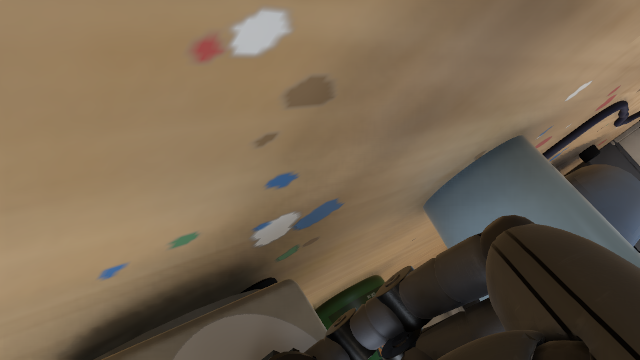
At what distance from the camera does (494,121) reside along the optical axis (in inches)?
8.26

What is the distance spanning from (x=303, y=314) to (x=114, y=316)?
64mm

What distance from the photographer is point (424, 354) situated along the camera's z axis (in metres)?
0.14

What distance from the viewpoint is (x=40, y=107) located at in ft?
0.20

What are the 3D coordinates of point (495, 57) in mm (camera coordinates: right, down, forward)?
(47, -33, 142)

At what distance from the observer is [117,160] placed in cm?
8.0

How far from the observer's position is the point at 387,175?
184mm

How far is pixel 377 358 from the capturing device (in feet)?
1.27

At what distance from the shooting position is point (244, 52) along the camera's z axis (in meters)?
0.07

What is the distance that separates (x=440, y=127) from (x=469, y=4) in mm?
69

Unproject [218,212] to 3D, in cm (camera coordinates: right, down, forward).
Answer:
(-2.3, 0.7, 12.2)

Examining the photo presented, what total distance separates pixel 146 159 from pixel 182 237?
41 mm

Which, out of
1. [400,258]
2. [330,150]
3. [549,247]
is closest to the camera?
[549,247]

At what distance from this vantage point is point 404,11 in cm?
9.2

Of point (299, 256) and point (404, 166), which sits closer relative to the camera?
point (404, 166)

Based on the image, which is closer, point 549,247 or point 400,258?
point 549,247

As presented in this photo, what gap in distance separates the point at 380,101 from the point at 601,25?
10.4 cm

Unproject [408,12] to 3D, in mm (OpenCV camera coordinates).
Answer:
(15, -29, 93)

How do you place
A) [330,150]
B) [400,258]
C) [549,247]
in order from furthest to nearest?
[400,258] > [330,150] > [549,247]

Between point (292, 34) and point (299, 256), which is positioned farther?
point (299, 256)

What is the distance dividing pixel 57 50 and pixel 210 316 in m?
0.12

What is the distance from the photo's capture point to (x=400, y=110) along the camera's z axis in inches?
5.30
